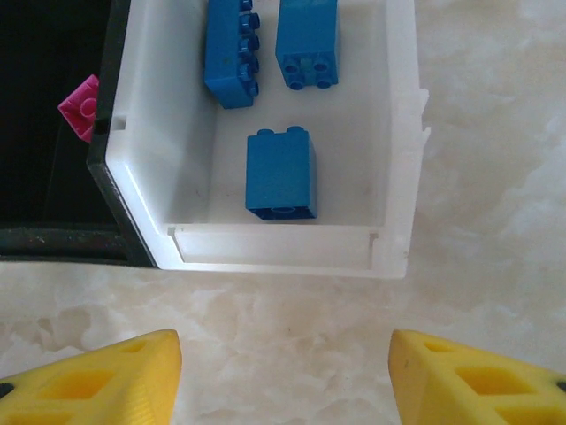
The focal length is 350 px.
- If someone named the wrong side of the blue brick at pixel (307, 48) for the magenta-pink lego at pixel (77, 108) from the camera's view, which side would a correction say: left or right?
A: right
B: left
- B
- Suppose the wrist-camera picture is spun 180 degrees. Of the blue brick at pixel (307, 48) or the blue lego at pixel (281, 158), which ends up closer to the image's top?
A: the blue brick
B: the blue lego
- B
